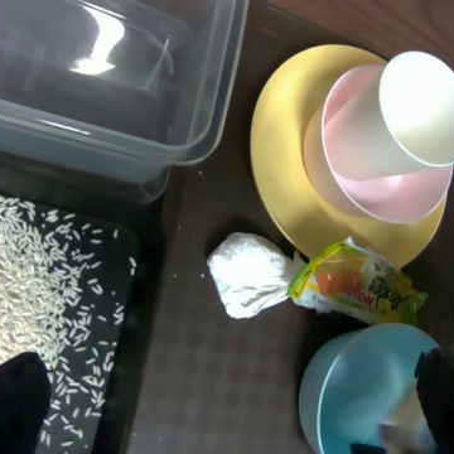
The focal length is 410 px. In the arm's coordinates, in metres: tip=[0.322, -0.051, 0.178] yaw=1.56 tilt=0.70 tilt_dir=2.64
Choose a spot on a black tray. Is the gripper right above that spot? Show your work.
Black tray: pixel (116, 303)
Where the gripper would land: (122, 319)
Offset right in the image ≈ -0.004 m
Offset up in the image ≈ 0.010 m
Image right, in the arm's axes = (cos(yaw), sin(yaw)) = (cos(1.56), sin(1.56)) = (0.011, 1.000)
Image up, in the arm's axes = (-sin(yaw), cos(yaw)) = (-1.000, 0.011)
Move = offset right × image right + offset up × image up = -0.004 × (0.011, 1.000) + 0.010 × (-1.000, 0.011) = (-0.010, -0.004) m
Goal = tip + move = (0.322, -0.051) + (-0.010, -0.004) = (0.312, -0.055) m
Length of the move = √((-0.010)² + (-0.004)²) = 0.011 m
Lined up (within 0.02 m)? 0.011 < 0.02, so yes
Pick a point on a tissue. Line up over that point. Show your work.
Tissue: pixel (250, 274)
Where the gripper would land: (122, 319)
Offset right in the image ≈ 0.077 m
Offset up in the image ≈ 0.029 m
Image right, in the arm's axes = (cos(yaw), sin(yaw)) = (cos(1.56), sin(1.56)) = (0.011, 1.000)
Image up, in the arm's axes = (-sin(yaw), cos(yaw)) = (-1.000, 0.011)
Move = offset right × image right + offset up × image up = 0.077 × (0.011, 1.000) + 0.029 × (-1.000, 0.011) = (-0.028, 0.077) m
Goal = tip + move = (0.322, -0.051) + (-0.028, 0.077) = (0.294, 0.026) m
Length of the move = √((-0.028)² + 0.077²) = 0.082 m
Lined up before the move (within 0.02 m)? 0.082 ≥ 0.02, so no
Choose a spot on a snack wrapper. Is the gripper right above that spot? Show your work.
Snack wrapper: pixel (360, 284)
Where the gripper would land: (122, 319)
Offset right in the image ≈ 0.157 m
Offset up in the image ≈ 0.024 m
Image right, in the arm's axes = (cos(yaw), sin(yaw)) = (cos(1.56), sin(1.56)) = (0.011, 1.000)
Image up, in the arm's axes = (-sin(yaw), cos(yaw)) = (-1.000, 0.011)
Move = offset right × image right + offset up × image up = 0.157 × (0.011, 1.000) + 0.024 × (-1.000, 0.011) = (-0.022, 0.157) m
Goal = tip + move = (0.322, -0.051) + (-0.022, 0.157) = (0.300, 0.106) m
Length of the move = √((-0.022)² + 0.157²) = 0.159 m
Lined up (within 0.02 m)? 0.159 ≥ 0.02, so no
